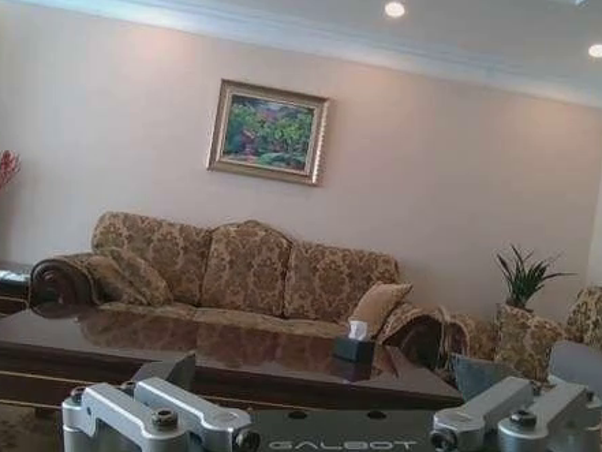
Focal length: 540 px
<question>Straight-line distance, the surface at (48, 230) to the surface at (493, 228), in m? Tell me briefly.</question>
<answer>My estimate is 3.20 meters.</answer>
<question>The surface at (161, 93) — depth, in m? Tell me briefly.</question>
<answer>I'd estimate 3.77 meters.</answer>
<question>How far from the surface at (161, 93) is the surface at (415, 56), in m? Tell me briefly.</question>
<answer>I'd say 1.87 meters.</answer>
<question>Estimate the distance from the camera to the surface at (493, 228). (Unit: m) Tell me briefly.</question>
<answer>The depth is 4.01 meters.</answer>
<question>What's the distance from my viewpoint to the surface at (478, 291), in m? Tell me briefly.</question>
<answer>Roughly 3.98 meters from the viewpoint.</answer>
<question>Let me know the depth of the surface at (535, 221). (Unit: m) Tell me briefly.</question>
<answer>Roughly 4.04 meters.</answer>
